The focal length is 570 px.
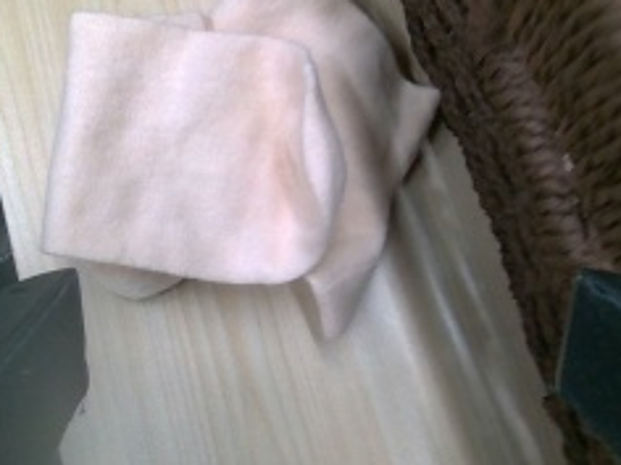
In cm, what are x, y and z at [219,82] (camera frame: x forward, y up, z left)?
(17.9, 4.7, 2.9)

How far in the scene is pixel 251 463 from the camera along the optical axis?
7.29 inches

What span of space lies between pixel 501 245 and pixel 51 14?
19.2 cm

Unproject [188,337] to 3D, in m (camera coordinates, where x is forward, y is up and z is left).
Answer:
(0.195, -0.037, 0.043)

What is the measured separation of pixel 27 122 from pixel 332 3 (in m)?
0.12

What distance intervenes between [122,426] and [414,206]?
4.96 inches

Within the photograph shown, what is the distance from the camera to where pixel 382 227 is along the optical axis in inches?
7.60

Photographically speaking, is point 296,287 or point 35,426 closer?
point 35,426

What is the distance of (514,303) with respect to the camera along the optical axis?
0.19 m

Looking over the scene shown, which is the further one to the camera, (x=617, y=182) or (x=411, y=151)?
(x=411, y=151)

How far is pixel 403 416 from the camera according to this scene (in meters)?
0.18

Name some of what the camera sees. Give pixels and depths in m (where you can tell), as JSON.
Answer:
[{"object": "folded peach cloth", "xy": [222, 143], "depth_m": 0.179}, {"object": "brown wicker basket", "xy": [556, 169]}]

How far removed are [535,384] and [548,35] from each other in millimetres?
119

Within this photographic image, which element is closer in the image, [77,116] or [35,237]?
[77,116]

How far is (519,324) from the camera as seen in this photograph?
18.9 centimetres

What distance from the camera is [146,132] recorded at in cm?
17.6

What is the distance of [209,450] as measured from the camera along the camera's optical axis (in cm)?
18.7

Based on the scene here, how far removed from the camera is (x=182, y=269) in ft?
0.58
